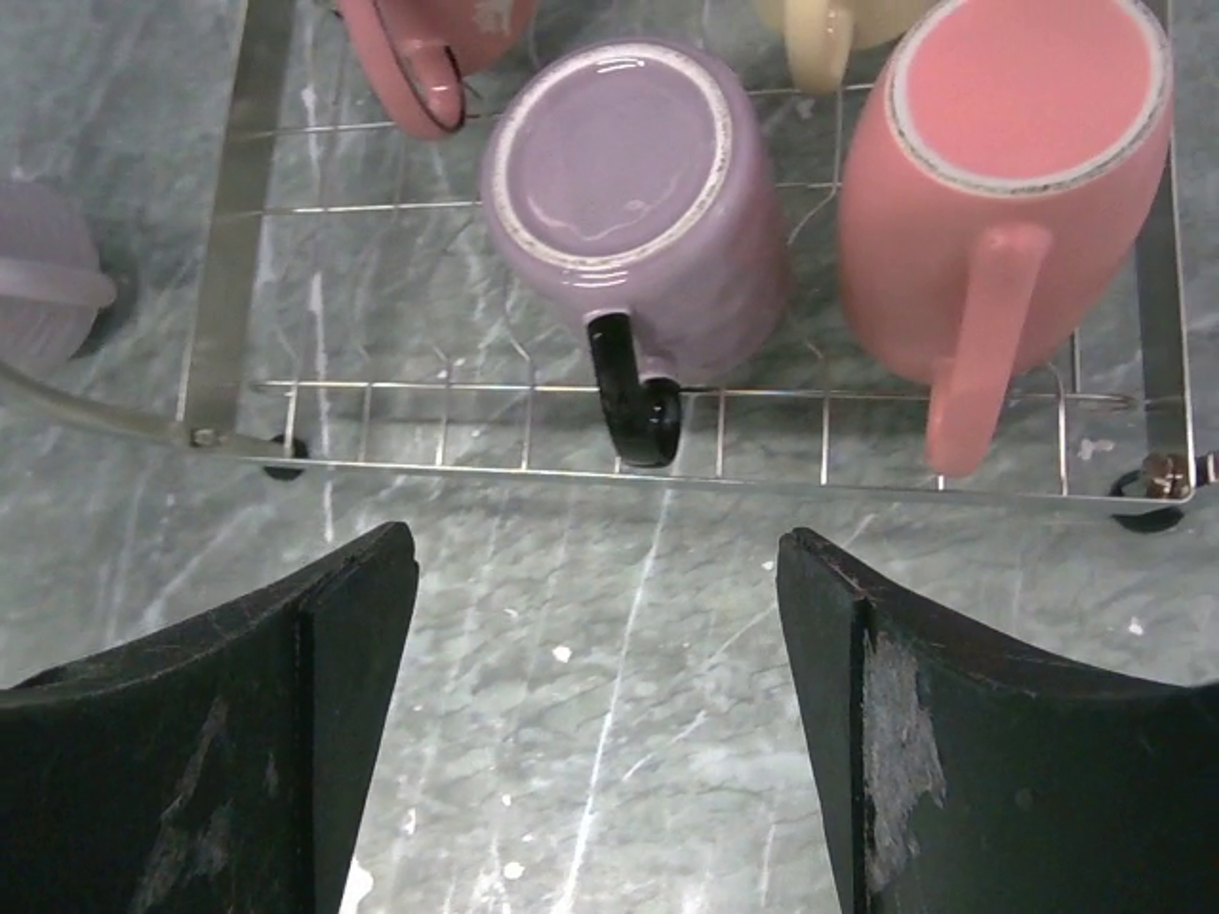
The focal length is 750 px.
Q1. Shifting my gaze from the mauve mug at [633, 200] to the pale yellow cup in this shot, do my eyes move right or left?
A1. right

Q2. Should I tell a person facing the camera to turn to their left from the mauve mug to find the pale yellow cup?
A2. yes

